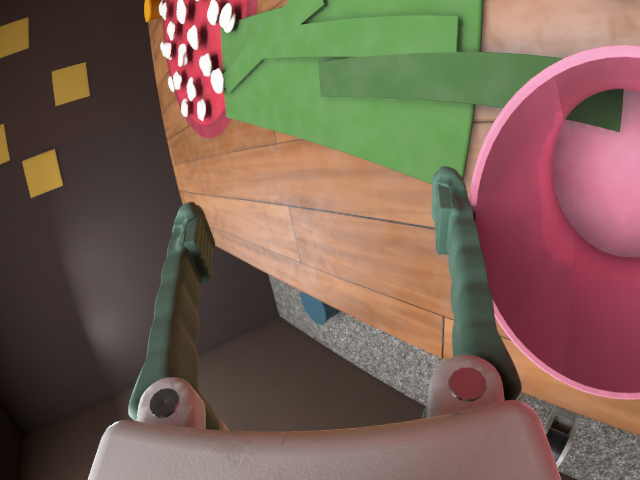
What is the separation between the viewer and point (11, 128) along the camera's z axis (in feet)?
4.433

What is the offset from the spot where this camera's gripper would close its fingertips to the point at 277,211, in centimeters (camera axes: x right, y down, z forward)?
(-8.6, -4.1, 48.4)

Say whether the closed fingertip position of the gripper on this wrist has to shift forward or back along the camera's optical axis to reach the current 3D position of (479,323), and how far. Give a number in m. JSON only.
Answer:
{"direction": "back", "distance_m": 0.094}

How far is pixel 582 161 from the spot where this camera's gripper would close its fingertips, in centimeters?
22.5

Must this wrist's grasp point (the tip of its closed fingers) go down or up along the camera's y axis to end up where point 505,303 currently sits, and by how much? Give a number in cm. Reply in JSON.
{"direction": "down", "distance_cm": 5.1}

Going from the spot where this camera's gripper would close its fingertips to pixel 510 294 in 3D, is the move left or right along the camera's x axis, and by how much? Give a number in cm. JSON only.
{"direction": "right", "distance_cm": 10.3}

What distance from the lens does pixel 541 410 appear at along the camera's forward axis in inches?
40.38

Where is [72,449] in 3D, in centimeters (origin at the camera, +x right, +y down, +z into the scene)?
(-175.9, 148.9, 147.1)

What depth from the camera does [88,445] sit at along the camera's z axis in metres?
1.531

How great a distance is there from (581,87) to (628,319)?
5.51 inches

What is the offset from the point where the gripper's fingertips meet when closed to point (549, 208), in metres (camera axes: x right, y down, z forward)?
(0.184, -0.007, 0.036)

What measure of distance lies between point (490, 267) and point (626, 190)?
17.0 cm

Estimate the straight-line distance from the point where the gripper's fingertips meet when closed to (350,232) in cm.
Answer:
32.1

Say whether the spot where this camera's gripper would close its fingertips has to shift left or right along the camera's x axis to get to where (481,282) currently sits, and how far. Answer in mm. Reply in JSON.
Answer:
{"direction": "right", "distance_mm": 54}

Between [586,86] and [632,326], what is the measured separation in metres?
0.142

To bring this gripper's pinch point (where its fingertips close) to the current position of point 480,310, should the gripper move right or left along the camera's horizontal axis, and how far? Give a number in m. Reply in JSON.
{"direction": "right", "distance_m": 0.048}

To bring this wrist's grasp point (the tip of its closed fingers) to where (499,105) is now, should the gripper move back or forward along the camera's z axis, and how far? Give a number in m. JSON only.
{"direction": "forward", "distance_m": 0.060}

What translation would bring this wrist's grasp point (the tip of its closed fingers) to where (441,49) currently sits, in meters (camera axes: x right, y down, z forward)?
(0.117, -0.164, 0.080)

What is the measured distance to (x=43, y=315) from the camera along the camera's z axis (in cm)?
167.4

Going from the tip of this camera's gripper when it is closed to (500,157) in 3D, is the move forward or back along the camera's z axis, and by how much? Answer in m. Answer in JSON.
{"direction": "back", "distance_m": 0.041}
